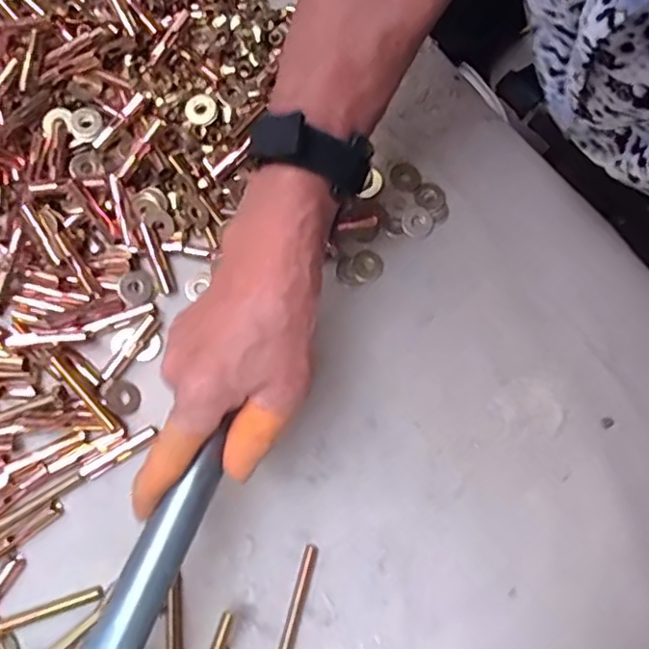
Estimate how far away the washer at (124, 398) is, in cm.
39.9
